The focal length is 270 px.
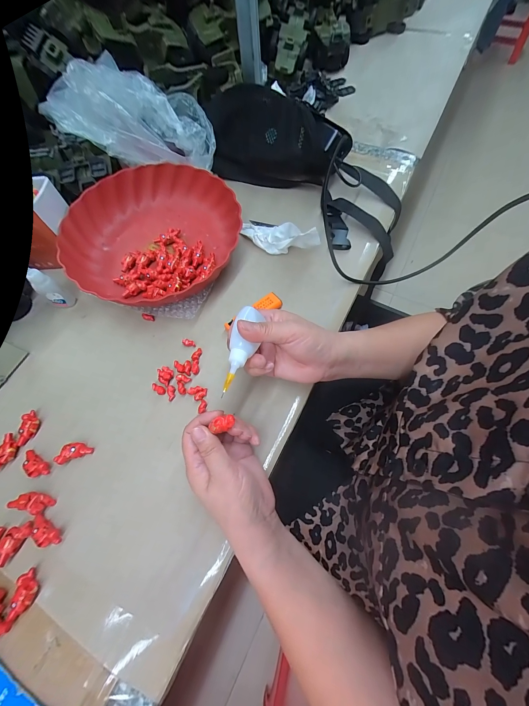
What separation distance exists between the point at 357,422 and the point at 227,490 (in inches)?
10.35

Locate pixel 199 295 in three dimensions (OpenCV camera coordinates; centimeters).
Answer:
(-8.9, -7.8, 36.8)

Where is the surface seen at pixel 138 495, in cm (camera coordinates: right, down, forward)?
(-13.2, 14.8, 27.9)

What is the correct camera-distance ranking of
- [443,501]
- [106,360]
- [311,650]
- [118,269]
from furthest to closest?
[118,269]
[106,360]
[311,650]
[443,501]

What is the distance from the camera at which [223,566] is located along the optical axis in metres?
0.257

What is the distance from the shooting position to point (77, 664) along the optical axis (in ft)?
0.753

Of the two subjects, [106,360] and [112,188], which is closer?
[106,360]

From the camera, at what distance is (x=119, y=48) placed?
0.503m

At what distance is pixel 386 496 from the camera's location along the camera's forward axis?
21.6 cm

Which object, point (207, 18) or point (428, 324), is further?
point (207, 18)

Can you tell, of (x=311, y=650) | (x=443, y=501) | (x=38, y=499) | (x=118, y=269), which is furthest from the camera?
(x=118, y=269)

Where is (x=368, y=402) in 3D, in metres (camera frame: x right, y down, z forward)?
(0.160, 0.076, 0.413)

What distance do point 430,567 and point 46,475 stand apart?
14.30 inches

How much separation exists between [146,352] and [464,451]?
1.121 feet

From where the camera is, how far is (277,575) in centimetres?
22.1

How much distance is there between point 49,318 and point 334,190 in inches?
19.29

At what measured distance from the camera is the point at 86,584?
0.832 feet

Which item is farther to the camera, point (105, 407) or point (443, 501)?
point (105, 407)

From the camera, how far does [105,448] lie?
0.301 m

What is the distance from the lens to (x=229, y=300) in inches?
14.78

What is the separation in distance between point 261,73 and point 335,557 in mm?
928

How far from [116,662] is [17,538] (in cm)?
14.5

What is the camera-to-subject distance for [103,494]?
28.3cm
